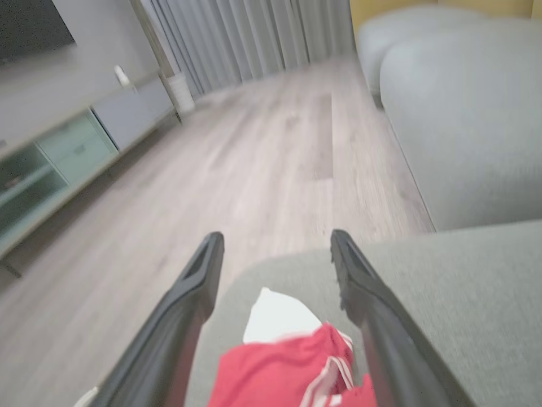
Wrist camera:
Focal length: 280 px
> How much further away from here is pixel (37, 285) than pixel (525, 207)?
A) 366 mm B) 170 mm C) 79 mm D) 788 mm
D)
> Is the camera more than 2000 mm away from pixel (328, 22)?
A) Yes B) No
A)
> How far apart, point to point, are pixel (43, 94) and pixel (497, 109)?
A) 2500 mm B) 4438 mm
A)
> Who's farther from the camera here, pixel (248, 394) or pixel (497, 109)?
A) pixel (248, 394) B) pixel (497, 109)
B)
